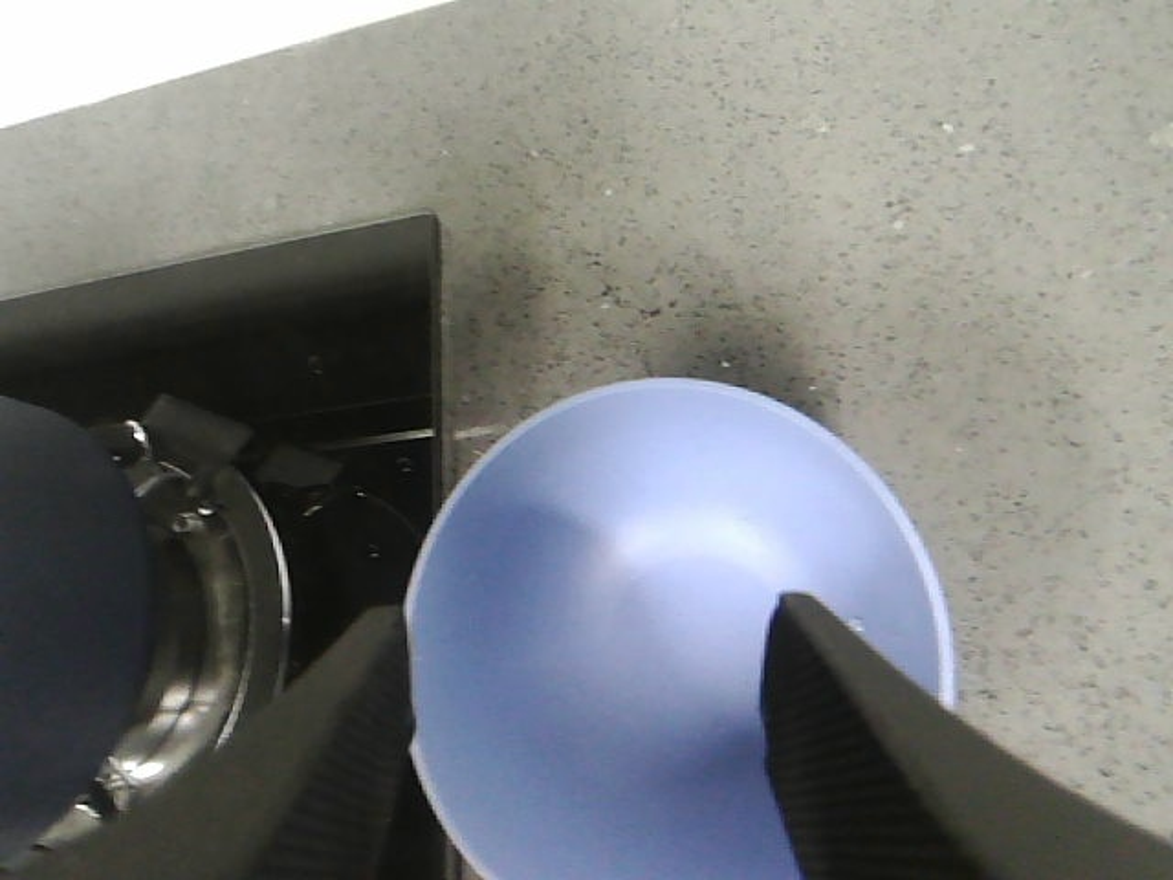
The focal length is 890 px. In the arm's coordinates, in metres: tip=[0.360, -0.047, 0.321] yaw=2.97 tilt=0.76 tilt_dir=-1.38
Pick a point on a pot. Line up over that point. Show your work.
Pot: at (55, 622)
Spot straight below the gripper: (789, 701)
Gap right in the image ≈ -0.189 m
Gap up in the image ≈ 0.027 m
Image right, in the arm's axes = (cos(yaw), sin(yaw)) = (cos(2.97), sin(2.97)) = (-0.985, 0.171)
Image up, in the arm's axes = (-sin(yaw), cos(yaw)) = (-0.171, -0.985)
Move = gap right * image right + gap up * image up = -0.189 * (-0.985, 0.171) + 0.027 * (-0.171, -0.985) = (0.182, -0.059) m
New position = tip + move = (0.360, -0.047) + (0.182, -0.059) = (0.542, -0.106) m
Length of the move = sqrt(0.182^2 + (-0.059)^2) = 0.191 m
Lined up before moving (within 0.02 m)? 0.191 >= 0.02, so no
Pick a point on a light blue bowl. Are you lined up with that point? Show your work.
Light blue bowl: at (679, 622)
Spot straight below the gripper: (789, 701)
Gap right in the image ≈ -0.033 m
Gap up in the image ≈ 0.026 m
Image right, in the arm's axes = (cos(yaw), sin(yaw)) = (cos(2.97), sin(2.97)) = (-0.985, 0.171)
Image up, in the arm's axes = (-sin(yaw), cos(yaw)) = (-0.171, -0.985)
Move = gap right * image right + gap up * image up = -0.033 * (-0.985, 0.171) + 0.026 * (-0.171, -0.985) = (0.028, -0.031) m
New position = tip + move = (0.360, -0.047) + (0.028, -0.031) = (0.388, -0.078) m
Length of the move = sqrt(0.028^2 + (-0.031)^2) = 0.042 m
Lined up (within 0.02 m)? 0.042 >= 0.02, so no
